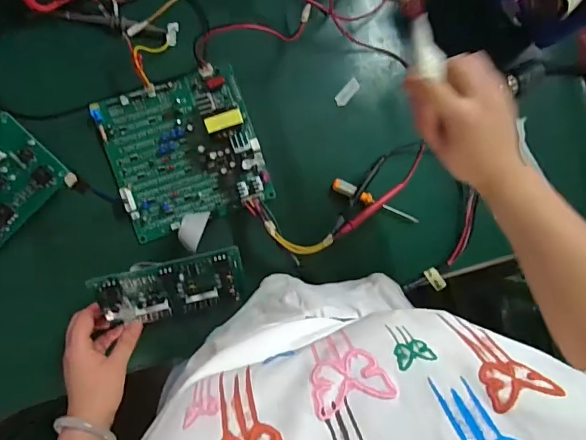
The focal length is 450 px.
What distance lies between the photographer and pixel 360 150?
1.955ft

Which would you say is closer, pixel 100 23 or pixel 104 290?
pixel 104 290

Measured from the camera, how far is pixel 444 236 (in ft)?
2.06

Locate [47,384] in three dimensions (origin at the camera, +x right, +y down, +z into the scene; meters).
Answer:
(-0.319, 0.214, 0.579)

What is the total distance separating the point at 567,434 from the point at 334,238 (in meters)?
0.37

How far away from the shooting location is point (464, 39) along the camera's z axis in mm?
670

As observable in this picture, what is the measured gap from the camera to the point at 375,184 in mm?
594

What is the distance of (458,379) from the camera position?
231 millimetres

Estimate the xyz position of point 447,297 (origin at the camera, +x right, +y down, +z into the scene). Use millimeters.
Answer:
(288, 144, 832)

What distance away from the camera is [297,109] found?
0.59m

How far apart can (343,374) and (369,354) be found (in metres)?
0.02

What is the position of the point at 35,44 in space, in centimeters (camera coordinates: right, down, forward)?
(-30.4, -20.7, 52.7)

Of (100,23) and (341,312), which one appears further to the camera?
(100,23)

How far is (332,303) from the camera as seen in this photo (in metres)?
0.47

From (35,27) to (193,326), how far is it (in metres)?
0.40

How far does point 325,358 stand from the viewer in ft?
0.85

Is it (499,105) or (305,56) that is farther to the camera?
(305,56)

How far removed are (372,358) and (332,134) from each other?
1.294ft

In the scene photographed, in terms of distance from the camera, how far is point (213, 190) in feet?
1.85

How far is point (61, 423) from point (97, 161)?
0.29m

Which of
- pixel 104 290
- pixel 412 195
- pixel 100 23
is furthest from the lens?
pixel 412 195

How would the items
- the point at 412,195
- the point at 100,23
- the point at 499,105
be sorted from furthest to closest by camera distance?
the point at 412,195 > the point at 100,23 > the point at 499,105

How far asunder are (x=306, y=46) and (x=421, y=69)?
0.22m
